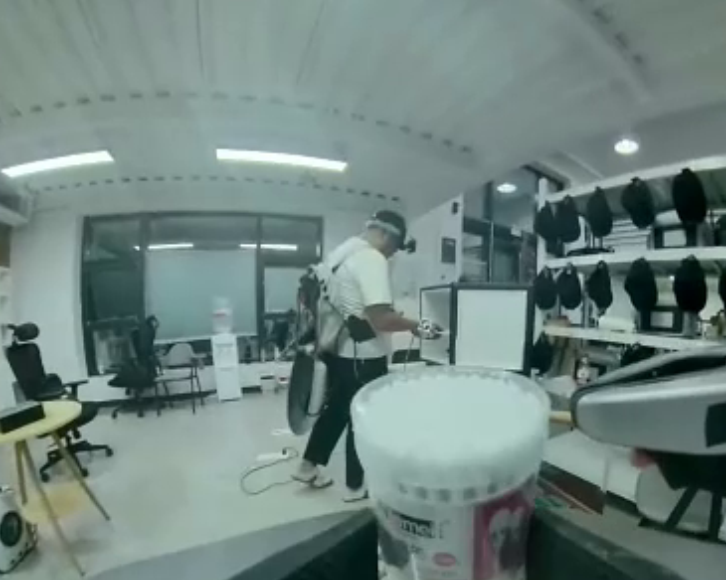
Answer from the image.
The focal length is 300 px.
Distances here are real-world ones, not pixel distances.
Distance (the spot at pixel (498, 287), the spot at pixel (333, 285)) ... 81 cm
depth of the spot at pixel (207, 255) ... 451 cm
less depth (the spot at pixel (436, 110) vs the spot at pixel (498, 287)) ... the spot at pixel (498, 287)
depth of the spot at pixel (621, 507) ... 91 cm
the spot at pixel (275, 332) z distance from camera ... 470 cm
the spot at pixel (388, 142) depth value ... 299 cm
